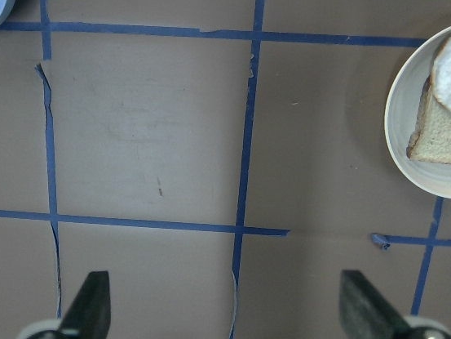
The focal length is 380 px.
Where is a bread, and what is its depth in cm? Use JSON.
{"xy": [430, 140], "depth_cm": 42.2}
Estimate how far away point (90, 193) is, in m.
0.475
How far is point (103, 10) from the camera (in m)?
0.420
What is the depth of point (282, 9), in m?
0.412
